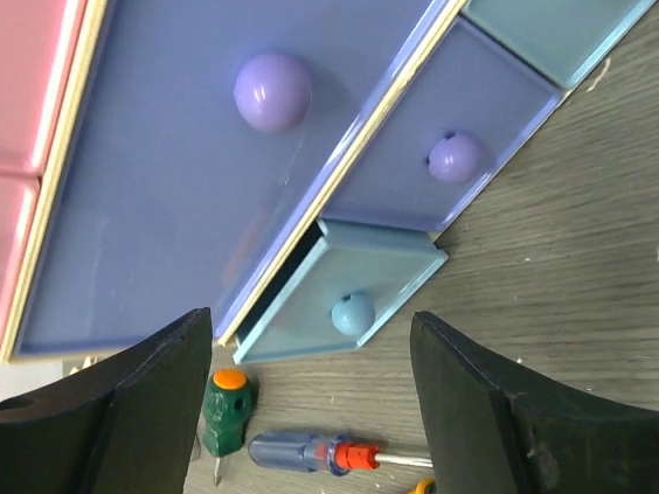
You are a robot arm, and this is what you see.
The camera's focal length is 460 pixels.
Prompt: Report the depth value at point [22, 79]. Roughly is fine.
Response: 10 cm.

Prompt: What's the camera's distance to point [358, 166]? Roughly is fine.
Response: 16 cm.

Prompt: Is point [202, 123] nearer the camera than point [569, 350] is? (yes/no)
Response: Yes.

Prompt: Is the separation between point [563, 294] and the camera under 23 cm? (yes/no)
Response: Yes.

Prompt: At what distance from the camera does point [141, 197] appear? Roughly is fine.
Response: 13 cm.

